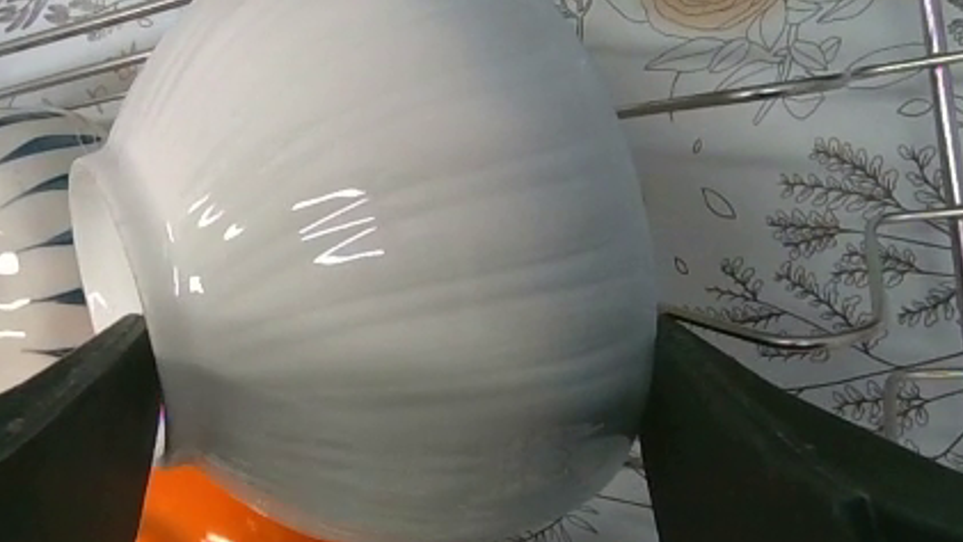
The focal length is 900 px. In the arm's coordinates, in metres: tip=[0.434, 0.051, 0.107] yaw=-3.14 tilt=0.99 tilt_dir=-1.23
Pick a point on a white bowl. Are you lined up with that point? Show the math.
White bowl: at (390, 259)
Where the gripper would land if lowered vertically: (404, 335)
Offset right in the image ≈ 0.013 m
Offset up in the image ≈ 0.013 m
Image right, in the arm's axes = (cos(yaw), sin(yaw)) = (cos(-3.14), sin(-3.14)) = (-1.000, -0.002)
Image up, in the arm's axes = (-sin(yaw), cos(yaw)) = (0.002, -1.000)
Move = offset right · image right + offset up · image up = 0.013 · (-1.000, -0.002) + 0.013 · (0.002, -1.000) = (-0.013, -0.013) m
New position = tip + move = (0.434, 0.051) + (-0.013, -0.013) = (0.421, 0.038) m
Length of the move = √((-0.013)² + (-0.013)²) = 0.018 m
Lined up (within 0.02 m)? 0.018 < 0.02, so yes
